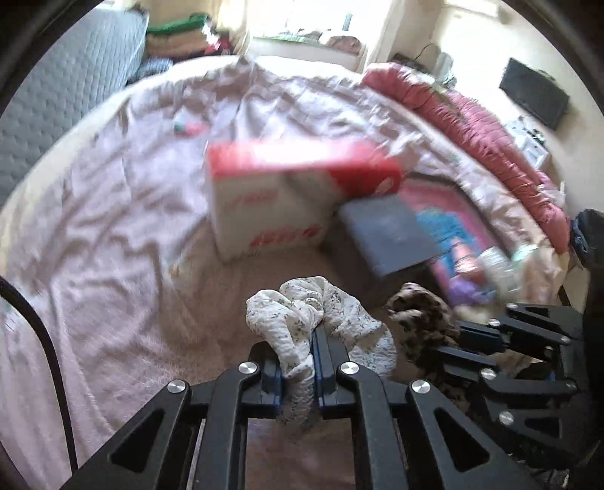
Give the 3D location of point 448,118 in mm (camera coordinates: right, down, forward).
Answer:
(632, -615, 688)

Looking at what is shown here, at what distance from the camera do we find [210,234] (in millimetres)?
204

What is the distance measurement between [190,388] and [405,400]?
7.5 cm

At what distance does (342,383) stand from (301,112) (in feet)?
1.708

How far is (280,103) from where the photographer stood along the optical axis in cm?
42.8

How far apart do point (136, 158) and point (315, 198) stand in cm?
28.8

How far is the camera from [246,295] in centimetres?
17.8

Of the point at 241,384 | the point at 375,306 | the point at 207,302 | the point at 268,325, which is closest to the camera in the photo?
the point at 241,384

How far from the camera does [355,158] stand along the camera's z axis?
185mm

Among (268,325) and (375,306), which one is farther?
(375,306)

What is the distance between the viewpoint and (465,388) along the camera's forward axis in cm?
8.5

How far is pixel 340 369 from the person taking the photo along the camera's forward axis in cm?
7.8

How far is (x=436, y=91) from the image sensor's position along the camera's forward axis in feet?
2.495

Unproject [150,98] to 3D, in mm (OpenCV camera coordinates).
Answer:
(-347, -382, 349)

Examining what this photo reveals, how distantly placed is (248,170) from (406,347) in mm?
150

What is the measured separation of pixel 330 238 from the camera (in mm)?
203

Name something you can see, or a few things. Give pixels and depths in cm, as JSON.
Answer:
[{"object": "red-and-white box", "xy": [271, 196], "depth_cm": 16.1}, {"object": "white floral cloth", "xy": [316, 320], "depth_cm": 11.2}, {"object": "pink bedsheet", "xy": [113, 226], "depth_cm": 17.9}]

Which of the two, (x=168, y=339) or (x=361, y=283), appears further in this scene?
(x=361, y=283)
